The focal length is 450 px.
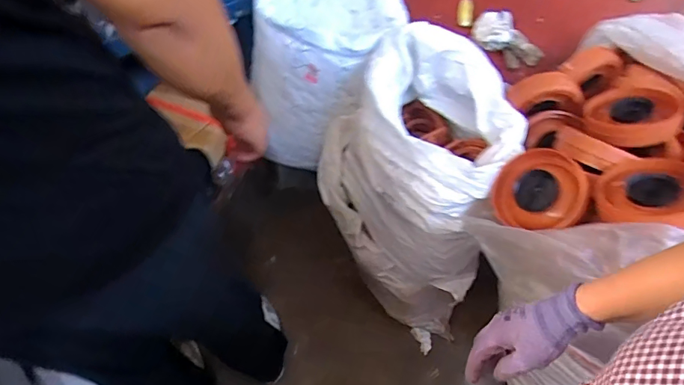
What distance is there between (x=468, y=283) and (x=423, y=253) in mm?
248

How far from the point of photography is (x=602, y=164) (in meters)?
0.659

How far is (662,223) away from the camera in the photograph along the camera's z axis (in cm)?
54.5

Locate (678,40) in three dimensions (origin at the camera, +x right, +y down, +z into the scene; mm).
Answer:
(531, -240, 687)

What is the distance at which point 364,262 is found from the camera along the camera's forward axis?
110.7 cm

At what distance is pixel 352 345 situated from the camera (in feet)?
3.949

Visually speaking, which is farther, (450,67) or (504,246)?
(450,67)

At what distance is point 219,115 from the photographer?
61.1cm

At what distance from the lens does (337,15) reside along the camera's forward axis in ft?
3.589

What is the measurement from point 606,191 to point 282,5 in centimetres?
80.8

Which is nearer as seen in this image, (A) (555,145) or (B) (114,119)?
(B) (114,119)

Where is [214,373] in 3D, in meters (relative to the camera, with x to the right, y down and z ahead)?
(-0.308, 0.440, 1.102)

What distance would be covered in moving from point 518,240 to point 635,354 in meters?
0.431

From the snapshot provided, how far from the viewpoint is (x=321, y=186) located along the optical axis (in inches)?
44.75

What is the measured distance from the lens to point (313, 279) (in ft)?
4.298

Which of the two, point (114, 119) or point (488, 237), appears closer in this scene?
point (114, 119)

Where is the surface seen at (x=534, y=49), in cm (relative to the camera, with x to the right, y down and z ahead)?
(39.9, -29.5, 91.9)

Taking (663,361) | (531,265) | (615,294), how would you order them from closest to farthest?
1. (663,361)
2. (615,294)
3. (531,265)

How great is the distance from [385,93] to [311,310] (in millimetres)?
628

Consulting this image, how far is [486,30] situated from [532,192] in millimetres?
393

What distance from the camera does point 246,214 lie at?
135.1 cm

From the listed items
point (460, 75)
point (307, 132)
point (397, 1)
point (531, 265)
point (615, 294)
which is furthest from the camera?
point (307, 132)

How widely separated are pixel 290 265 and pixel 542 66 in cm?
85.0
